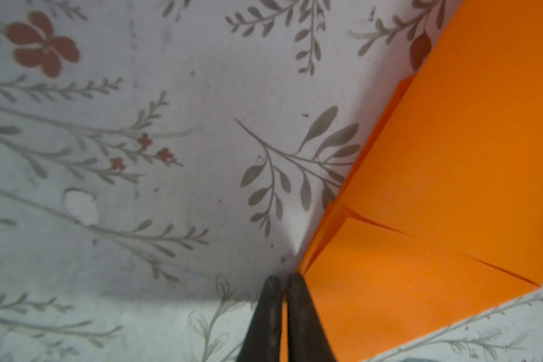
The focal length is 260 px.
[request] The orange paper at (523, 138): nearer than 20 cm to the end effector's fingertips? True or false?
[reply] true
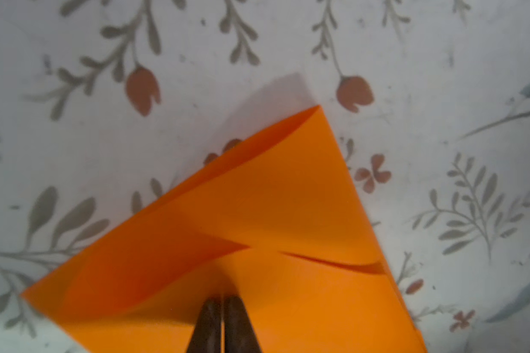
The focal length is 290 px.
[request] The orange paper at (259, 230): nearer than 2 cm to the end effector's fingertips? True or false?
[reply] false
